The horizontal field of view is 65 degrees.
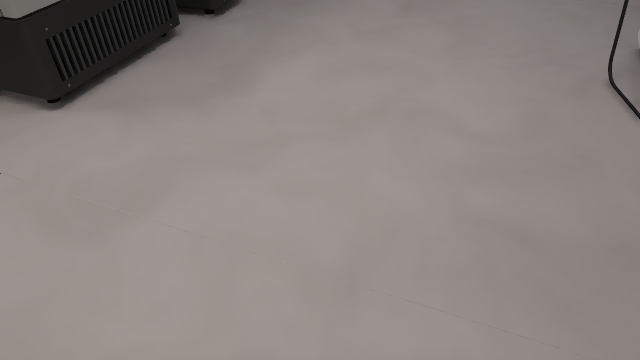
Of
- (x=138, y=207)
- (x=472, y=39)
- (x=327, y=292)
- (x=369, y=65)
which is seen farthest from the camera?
(x=472, y=39)

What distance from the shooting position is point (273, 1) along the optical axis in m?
2.626

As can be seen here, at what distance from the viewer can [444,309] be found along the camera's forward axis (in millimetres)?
1067

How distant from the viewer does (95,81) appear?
200.8 centimetres

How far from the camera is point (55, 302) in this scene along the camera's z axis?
1.140 metres

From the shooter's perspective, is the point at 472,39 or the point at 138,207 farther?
the point at 472,39

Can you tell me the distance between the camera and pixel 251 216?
1.330 metres

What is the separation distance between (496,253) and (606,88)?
94.5cm

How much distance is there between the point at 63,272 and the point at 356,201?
748mm

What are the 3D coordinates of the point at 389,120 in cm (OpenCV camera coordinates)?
(22.9, -19.6, 166.1)

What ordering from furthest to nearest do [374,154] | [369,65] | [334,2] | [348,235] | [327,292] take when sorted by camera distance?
[334,2]
[369,65]
[374,154]
[348,235]
[327,292]

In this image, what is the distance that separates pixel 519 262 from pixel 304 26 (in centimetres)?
157.6

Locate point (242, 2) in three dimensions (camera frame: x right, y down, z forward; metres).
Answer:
(-0.406, -0.931, 2.640)

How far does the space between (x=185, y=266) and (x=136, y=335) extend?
19.9 cm

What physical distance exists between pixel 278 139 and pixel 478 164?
61.6 cm

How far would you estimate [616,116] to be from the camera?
5.268 ft

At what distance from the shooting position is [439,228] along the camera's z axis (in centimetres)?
125.7

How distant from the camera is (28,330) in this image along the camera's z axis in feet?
3.556

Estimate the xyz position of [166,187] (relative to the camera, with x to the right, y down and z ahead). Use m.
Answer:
(-0.441, 0.022, 1.447)

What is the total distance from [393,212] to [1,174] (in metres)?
1.195

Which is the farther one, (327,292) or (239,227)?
(239,227)

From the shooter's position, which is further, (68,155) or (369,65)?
(369,65)

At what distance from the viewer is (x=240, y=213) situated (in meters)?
1.342
